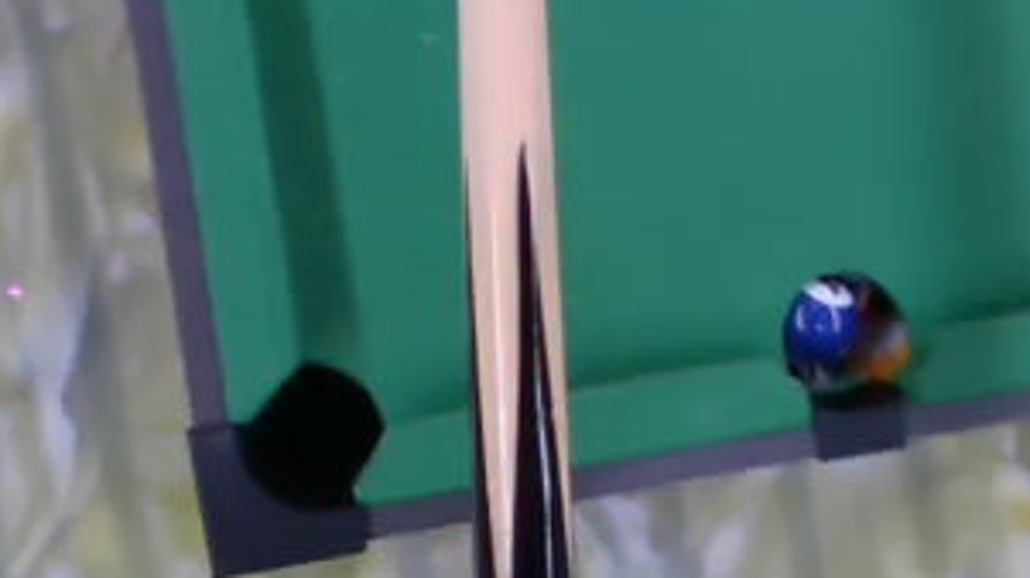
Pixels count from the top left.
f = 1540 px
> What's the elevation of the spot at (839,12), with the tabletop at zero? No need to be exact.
0mm
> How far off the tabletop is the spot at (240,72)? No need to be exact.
18mm
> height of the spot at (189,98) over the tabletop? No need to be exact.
19mm
